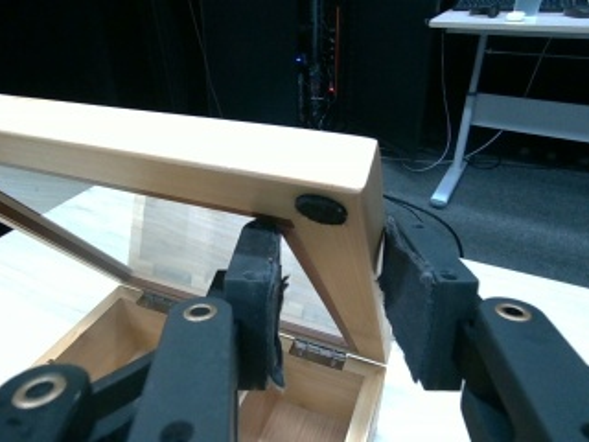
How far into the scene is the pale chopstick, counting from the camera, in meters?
The camera can't see the pale chopstick from here.

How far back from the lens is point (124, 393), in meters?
The camera is 0.06 meters from point (124, 393).

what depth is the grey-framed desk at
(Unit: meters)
Approximately 1.64 meters.

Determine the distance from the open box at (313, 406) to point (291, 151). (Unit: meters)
Close to 0.27 meters.

